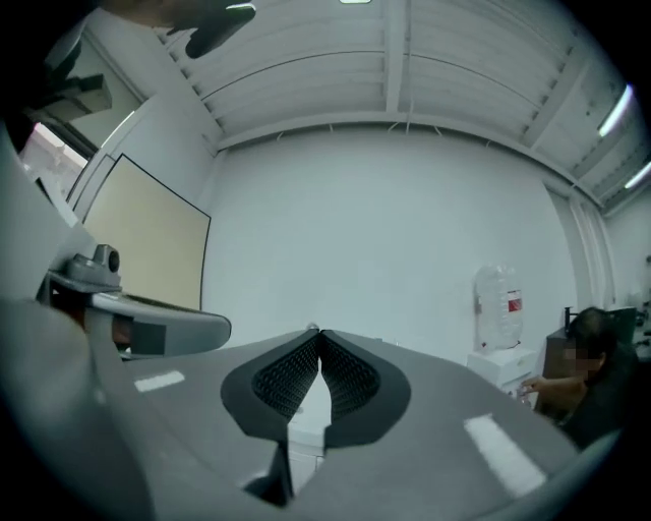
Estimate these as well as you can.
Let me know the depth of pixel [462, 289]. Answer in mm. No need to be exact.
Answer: 743 millimetres
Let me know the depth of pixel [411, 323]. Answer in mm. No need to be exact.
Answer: 753 millimetres
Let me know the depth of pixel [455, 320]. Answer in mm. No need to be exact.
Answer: 704 millimetres
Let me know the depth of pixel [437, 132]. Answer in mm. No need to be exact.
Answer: 1117 millimetres
